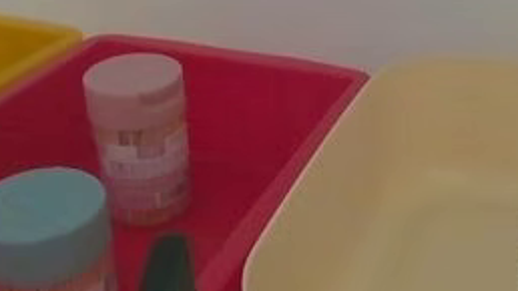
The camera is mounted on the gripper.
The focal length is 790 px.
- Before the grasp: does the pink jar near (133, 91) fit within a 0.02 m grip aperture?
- Nope.
